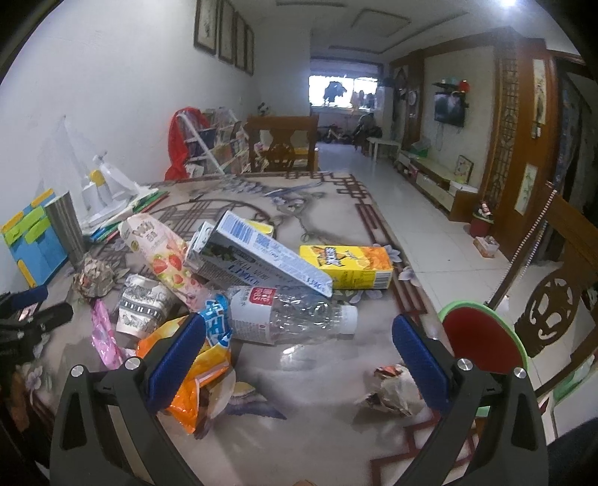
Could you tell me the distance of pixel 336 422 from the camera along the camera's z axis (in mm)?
171

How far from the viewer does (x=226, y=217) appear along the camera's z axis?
22.4cm

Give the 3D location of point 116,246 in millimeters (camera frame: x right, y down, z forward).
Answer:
(-430, -11, 413)

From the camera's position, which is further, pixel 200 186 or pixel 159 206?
pixel 200 186

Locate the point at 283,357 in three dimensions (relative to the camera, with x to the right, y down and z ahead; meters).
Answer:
(-0.018, 0.116, 0.234)

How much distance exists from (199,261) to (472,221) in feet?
8.33

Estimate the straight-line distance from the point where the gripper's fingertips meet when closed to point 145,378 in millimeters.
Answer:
91

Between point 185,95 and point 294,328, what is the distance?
1.51 metres

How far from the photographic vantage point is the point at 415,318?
27.0 centimetres

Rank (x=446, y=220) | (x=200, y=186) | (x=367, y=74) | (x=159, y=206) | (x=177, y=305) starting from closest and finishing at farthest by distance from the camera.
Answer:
(x=177, y=305)
(x=159, y=206)
(x=200, y=186)
(x=446, y=220)
(x=367, y=74)

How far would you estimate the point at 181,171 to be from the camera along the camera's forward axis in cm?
105.7

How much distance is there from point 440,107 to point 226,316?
372.5 cm

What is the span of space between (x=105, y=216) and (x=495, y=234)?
2847 mm

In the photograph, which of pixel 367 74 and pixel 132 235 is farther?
pixel 367 74

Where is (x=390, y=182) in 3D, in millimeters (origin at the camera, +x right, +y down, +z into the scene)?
(1350, -1028, 3113)

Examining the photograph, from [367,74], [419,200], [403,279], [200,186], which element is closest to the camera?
[403,279]

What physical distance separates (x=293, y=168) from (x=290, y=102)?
2.71 meters

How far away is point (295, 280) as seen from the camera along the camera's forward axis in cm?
24.2

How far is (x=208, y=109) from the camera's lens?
1.33 meters

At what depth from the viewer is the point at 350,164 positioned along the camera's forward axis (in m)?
3.83

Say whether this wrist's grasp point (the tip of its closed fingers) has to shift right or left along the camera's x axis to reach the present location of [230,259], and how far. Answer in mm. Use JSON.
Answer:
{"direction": "left", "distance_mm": 72}

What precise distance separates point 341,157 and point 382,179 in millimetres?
1408

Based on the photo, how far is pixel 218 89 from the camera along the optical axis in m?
1.52

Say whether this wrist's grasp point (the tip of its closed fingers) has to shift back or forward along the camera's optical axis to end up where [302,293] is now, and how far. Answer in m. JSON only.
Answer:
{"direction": "forward", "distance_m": 0.116}

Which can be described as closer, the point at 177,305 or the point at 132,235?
the point at 132,235

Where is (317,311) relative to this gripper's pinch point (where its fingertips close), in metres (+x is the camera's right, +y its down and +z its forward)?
(0.017, 0.025, 0.103)

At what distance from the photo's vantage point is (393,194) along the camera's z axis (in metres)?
2.71
